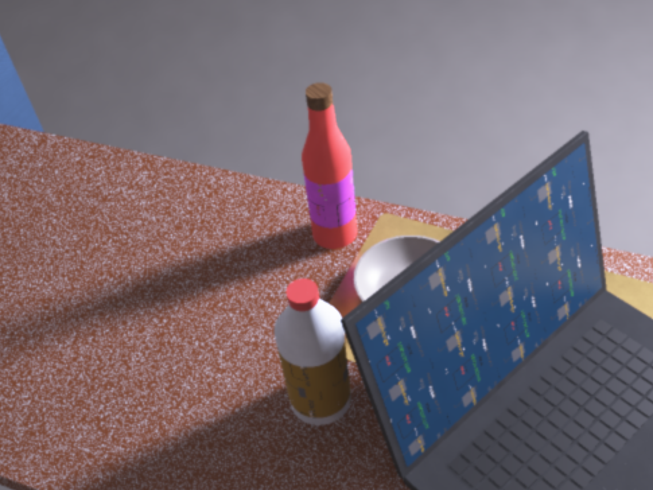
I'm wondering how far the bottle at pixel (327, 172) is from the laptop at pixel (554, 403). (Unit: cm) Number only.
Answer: 36.9
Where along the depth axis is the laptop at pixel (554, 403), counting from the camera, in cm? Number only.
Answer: 82.3
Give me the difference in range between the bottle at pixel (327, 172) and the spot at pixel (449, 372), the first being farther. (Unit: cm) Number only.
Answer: 15.0
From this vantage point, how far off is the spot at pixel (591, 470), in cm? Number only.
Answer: 76.7
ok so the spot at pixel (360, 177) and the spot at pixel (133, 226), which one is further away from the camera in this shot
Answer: spot at pixel (360, 177)
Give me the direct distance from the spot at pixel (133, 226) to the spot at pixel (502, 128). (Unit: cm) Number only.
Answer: 181.1
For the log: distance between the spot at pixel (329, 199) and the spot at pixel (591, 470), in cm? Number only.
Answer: 43.2
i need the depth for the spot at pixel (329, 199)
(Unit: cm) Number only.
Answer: 96.0
